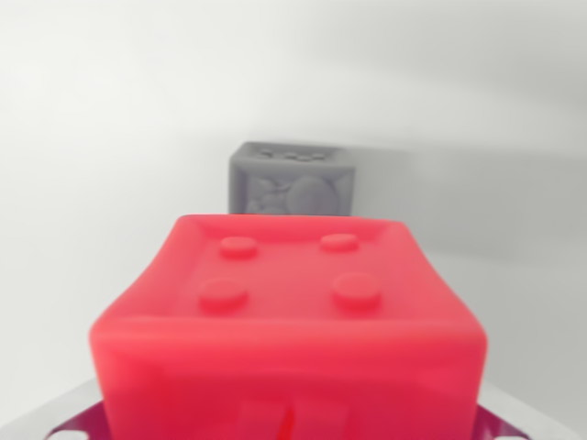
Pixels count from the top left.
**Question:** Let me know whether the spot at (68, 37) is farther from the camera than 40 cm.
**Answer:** no

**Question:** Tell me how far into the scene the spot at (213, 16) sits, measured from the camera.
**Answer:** approximately 23 cm

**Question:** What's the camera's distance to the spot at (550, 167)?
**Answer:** approximately 24 cm

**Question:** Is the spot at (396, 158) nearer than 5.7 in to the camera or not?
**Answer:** no

